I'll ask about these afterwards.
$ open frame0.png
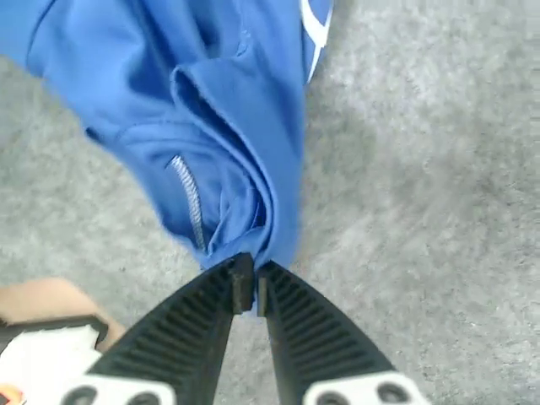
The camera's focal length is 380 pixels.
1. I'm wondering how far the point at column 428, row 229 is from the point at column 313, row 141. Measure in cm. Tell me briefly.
Just about 9.1 centimetres.
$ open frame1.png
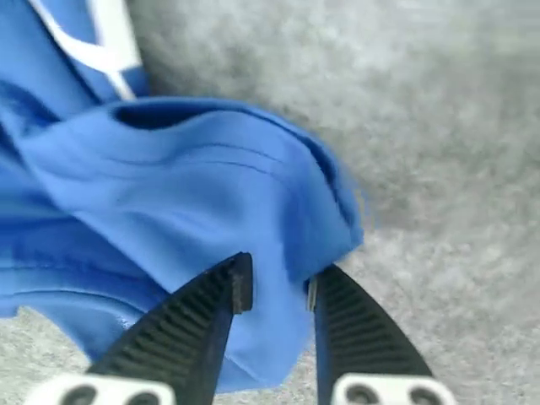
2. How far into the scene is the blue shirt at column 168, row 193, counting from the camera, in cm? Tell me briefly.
Roughly 12.4 centimetres.
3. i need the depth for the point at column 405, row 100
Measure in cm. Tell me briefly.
It's 11.6 centimetres away.
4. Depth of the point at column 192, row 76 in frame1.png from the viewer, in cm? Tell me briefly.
I'd estimate 11.6 centimetres.
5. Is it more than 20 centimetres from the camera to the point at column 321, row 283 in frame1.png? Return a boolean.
False
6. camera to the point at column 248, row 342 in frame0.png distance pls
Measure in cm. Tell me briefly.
About 26.3 centimetres.
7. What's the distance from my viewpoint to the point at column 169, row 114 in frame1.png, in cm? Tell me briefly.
11.1 centimetres or so.
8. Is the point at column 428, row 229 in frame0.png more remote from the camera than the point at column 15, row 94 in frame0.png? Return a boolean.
True
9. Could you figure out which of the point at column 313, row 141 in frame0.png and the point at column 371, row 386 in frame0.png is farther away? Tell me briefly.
The point at column 313, row 141 in frame0.png lies farther out.
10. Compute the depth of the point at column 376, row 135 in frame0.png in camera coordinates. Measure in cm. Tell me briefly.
Roughly 21.1 centimetres.
